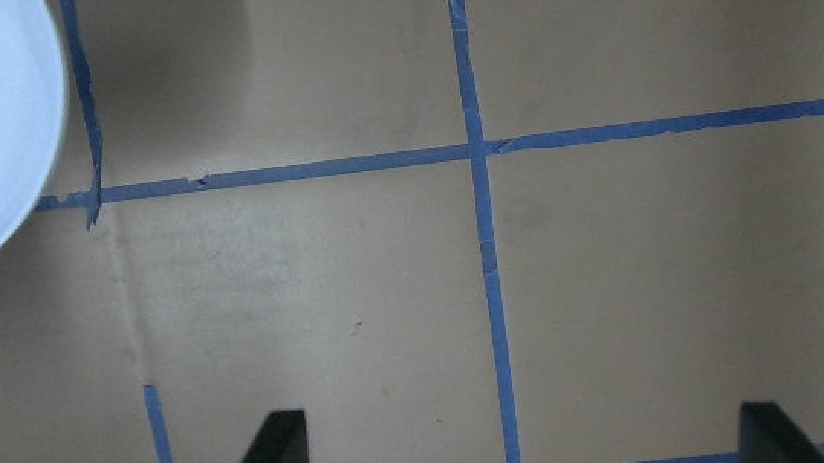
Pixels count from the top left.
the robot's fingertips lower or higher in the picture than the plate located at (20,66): Lower
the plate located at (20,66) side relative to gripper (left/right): Left
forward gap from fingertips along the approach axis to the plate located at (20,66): 288 mm
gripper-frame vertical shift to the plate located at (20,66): 94 mm up
